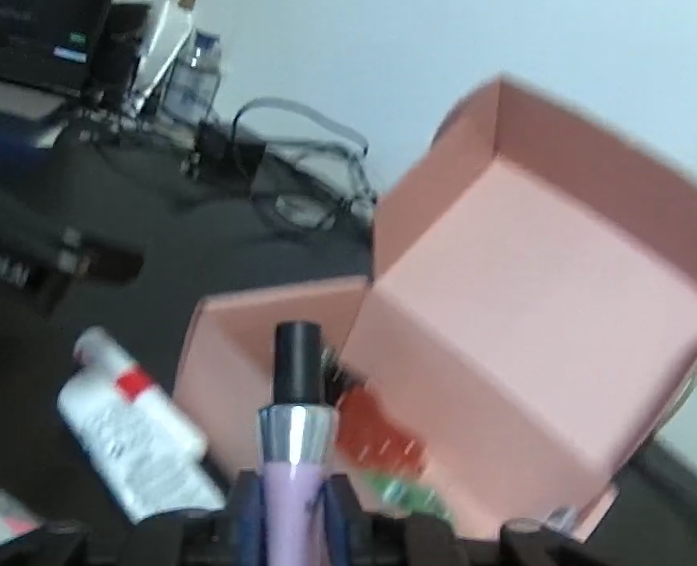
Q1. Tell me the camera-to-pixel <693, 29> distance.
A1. From where the picture was taken, pixel <693, 29> is about 433 millimetres away.

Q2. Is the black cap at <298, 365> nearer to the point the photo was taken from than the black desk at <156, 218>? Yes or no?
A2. yes

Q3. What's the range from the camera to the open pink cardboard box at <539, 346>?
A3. Along the camera's viewing axis, the open pink cardboard box at <539, 346> is 289 millimetres out.

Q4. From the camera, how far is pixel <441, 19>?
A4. In camera coordinates, pixel <441, 19> has a depth of 586 millimetres.

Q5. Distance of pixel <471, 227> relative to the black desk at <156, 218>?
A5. The vector from the black desk at <156, 218> to pixel <471, 227> has a length of 245 millimetres.

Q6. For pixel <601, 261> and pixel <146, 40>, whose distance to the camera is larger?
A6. Of pixel <601, 261> and pixel <146, 40>, the one with the larger depth is pixel <146, 40>.

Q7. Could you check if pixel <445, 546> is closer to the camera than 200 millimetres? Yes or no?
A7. yes

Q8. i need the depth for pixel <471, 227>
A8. The distance between the lens and pixel <471, 227> is 329 millimetres.

